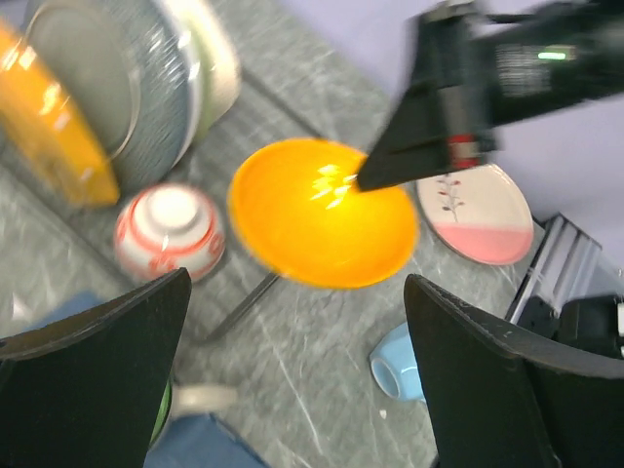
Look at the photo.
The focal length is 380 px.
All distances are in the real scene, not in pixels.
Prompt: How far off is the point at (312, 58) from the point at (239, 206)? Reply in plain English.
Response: The estimated distance from the point at (312, 58) to the point at (239, 206) is 509 mm.

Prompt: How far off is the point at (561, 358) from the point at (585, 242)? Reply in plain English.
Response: The estimated distance from the point at (561, 358) to the point at (585, 242) is 716 mm.

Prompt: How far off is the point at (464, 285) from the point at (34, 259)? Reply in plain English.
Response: The estimated distance from the point at (464, 285) to the point at (34, 259) is 522 mm.

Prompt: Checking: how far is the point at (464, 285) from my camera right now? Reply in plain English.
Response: Relative to the camera, the point at (464, 285) sits at a depth of 534 mm.

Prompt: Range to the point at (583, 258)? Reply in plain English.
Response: The point at (583, 258) is at a depth of 628 mm.

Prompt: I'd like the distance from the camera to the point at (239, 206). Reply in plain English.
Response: From the lens, the point at (239, 206) is about 242 mm away.

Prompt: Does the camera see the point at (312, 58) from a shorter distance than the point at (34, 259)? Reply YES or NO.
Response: NO

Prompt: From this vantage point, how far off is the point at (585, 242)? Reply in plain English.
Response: From the viewpoint of this photo, the point at (585, 242) is 647 mm away.

